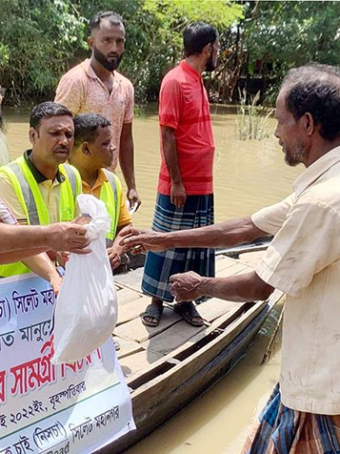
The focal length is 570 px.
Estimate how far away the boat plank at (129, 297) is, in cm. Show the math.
Edge pixels: (117, 301), (139, 292)
Real size ≈ 20.6 cm
Apparent size = √((139 - 117)² + (301 - 292)²) = 24 px
Depth = focal length · real size / apparent size = 570 · 20.6 / 24 = 489.2 cm
